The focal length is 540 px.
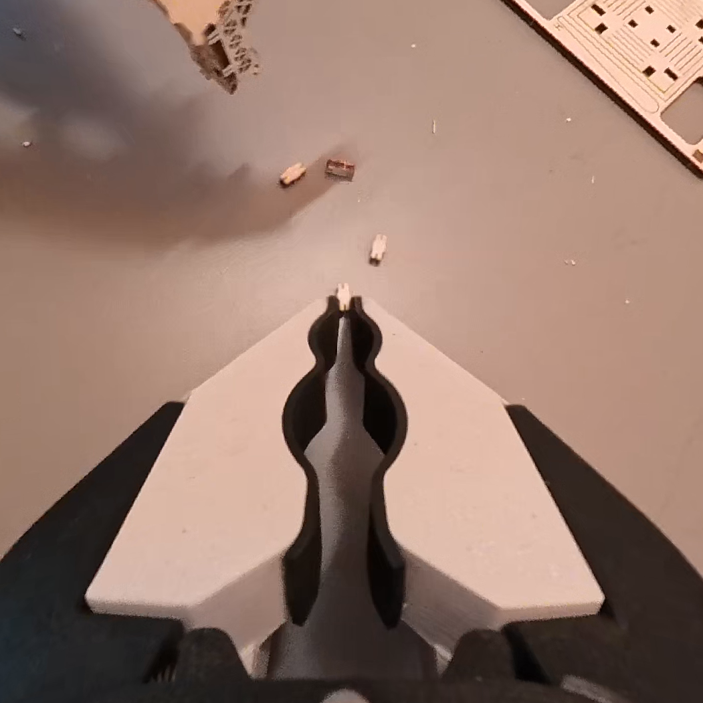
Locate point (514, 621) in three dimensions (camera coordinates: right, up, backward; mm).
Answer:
(19, -31, -63)

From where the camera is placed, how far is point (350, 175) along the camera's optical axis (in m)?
0.169

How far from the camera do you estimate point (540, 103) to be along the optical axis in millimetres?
189

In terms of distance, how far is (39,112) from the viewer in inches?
6.28

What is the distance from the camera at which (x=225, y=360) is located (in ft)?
0.487

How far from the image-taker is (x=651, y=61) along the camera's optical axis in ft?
0.647

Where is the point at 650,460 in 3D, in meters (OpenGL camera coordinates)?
(0.087, -0.032, -0.159)

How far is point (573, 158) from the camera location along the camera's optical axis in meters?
0.184

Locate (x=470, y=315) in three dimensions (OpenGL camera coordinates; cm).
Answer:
(3.6, 1.1, -16.3)

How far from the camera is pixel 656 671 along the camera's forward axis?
0.191 feet

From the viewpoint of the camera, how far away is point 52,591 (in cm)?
6.4

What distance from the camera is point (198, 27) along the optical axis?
0.108 m
